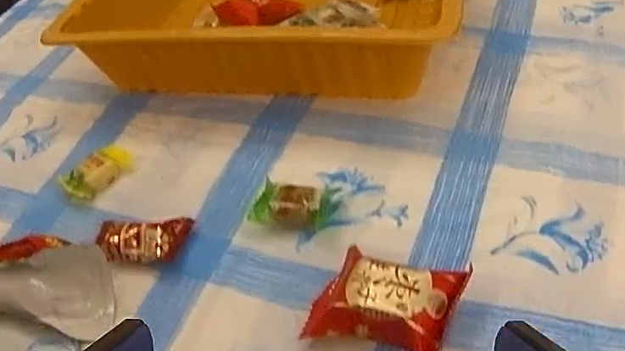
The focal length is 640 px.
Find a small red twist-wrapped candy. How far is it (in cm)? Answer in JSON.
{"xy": [379, 301], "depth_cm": 25.7}
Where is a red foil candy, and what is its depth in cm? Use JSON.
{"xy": [252, 6], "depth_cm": 44.6}
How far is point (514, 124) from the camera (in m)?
0.36
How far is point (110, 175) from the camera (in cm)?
37.5
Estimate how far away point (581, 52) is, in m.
0.40
